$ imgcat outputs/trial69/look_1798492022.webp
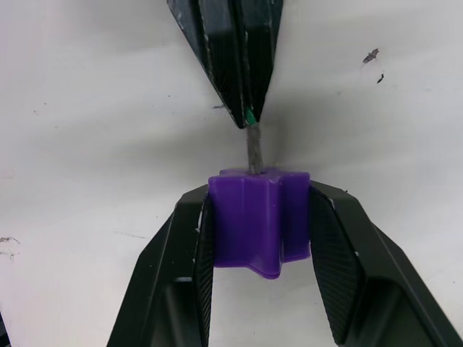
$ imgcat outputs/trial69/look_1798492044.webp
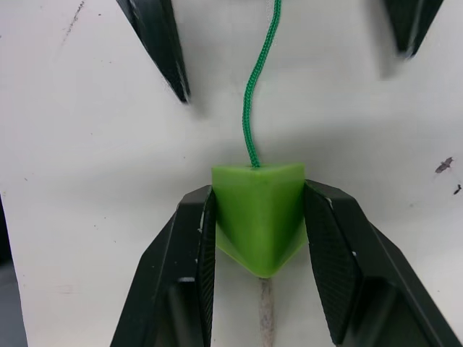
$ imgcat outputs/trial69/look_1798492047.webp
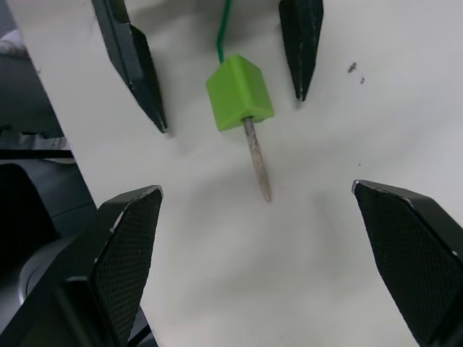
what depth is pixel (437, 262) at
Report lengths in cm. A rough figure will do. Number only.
6
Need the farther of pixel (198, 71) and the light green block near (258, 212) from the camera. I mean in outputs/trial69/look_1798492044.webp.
pixel (198, 71)
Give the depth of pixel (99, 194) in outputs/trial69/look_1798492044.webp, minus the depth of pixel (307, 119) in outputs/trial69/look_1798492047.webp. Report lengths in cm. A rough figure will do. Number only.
-5
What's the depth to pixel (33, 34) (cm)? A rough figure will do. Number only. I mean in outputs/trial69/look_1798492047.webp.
17
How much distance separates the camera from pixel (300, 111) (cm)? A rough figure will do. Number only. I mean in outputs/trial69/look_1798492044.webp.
11
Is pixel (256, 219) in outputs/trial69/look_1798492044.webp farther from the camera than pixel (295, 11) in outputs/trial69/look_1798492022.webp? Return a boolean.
false
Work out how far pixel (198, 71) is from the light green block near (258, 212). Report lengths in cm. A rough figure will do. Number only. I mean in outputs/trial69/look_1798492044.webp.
6
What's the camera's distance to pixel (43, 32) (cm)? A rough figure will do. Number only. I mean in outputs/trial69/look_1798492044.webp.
12
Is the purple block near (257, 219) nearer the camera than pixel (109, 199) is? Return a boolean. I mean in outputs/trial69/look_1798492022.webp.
true
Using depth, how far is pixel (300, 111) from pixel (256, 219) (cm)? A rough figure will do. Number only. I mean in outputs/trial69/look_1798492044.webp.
5
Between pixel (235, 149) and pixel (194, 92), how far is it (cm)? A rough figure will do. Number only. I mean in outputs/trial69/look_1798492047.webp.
4
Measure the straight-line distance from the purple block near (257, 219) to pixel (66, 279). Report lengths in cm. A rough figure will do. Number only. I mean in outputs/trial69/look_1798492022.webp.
8
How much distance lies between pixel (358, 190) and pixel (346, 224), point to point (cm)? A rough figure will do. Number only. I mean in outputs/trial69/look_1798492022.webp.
5
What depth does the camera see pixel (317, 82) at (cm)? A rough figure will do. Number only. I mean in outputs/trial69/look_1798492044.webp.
11
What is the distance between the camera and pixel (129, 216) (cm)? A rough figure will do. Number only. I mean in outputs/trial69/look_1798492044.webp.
11
